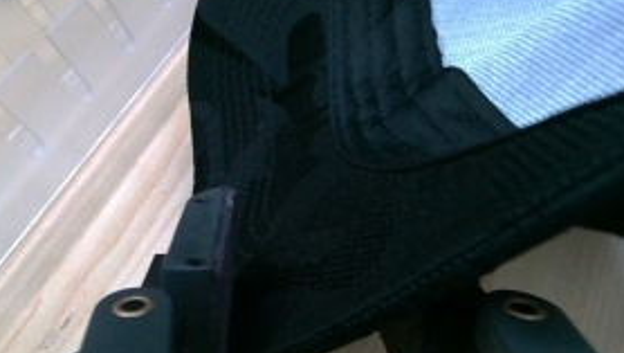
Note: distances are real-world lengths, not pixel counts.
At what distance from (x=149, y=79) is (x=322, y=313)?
0.786 feet

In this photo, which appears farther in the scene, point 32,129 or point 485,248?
point 32,129

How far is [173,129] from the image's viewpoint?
25.9cm

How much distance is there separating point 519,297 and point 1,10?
0.954 ft

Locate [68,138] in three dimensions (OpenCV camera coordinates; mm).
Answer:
(-127, -20, 241)

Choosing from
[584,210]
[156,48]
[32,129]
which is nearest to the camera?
[584,210]

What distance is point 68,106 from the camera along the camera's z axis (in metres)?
0.236

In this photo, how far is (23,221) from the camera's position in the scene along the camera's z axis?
229 millimetres

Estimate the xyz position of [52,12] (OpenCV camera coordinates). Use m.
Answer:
(-0.158, -0.101, 0.283)

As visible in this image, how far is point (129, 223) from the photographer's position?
227 millimetres

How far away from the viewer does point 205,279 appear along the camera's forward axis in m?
0.075

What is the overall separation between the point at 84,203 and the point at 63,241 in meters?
0.023

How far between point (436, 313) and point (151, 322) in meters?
0.045

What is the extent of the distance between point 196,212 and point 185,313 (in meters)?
0.024

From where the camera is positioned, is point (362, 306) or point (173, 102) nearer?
point (362, 306)

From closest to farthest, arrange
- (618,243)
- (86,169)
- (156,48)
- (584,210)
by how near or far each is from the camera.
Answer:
(584,210) < (618,243) < (86,169) < (156,48)

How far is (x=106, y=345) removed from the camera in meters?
0.059

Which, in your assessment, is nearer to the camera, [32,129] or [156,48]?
[32,129]

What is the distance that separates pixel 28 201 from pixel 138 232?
2.42 inches

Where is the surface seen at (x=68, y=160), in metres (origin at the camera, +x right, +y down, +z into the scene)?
(-0.129, -0.009, 0.244)

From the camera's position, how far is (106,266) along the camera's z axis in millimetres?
215

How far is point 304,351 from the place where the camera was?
81 millimetres

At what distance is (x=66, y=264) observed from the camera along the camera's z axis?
0.219 meters
